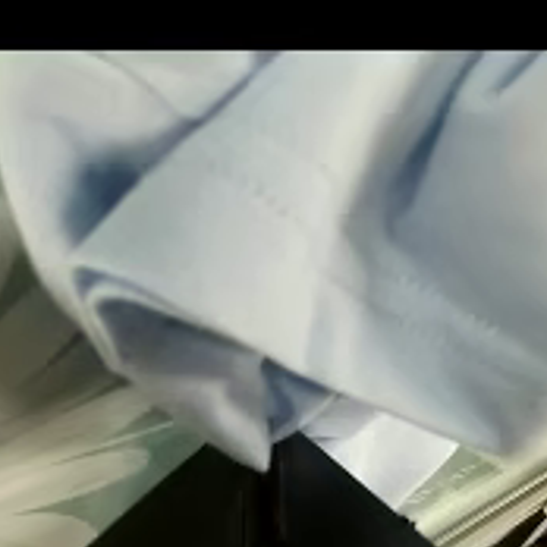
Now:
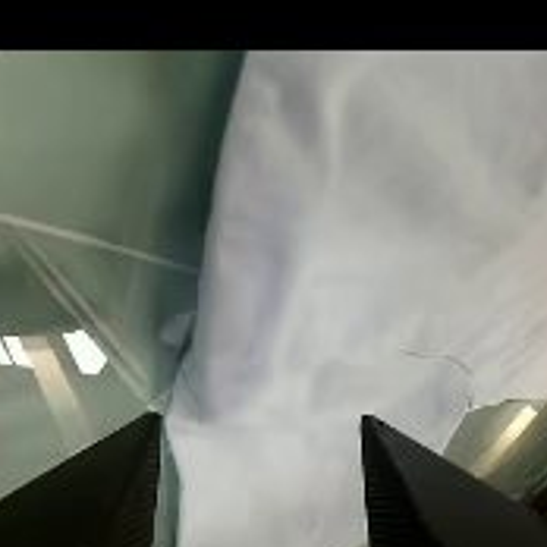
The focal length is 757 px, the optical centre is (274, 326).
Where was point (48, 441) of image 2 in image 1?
out of view
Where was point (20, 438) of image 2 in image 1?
out of view
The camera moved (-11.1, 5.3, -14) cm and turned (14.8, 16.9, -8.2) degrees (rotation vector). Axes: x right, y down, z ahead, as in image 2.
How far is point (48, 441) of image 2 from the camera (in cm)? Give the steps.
Match in image 1: out of view, so can't triangulate
Depth ~ 19.2 cm
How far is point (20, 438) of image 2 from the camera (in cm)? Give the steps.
Match in image 1: out of view, so can't triangulate
Depth ~ 18.4 cm
